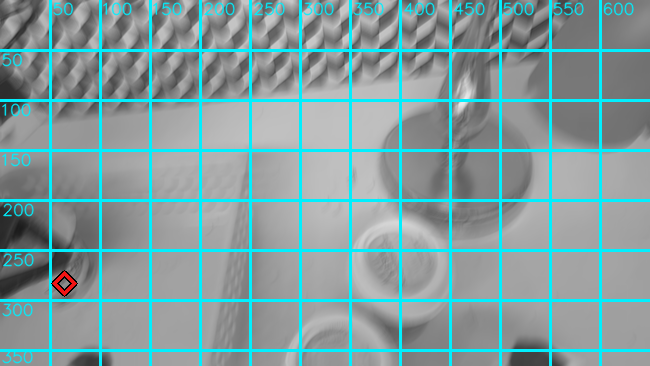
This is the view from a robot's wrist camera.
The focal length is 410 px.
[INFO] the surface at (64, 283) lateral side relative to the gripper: Left
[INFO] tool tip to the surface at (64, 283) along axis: 21 centimetres
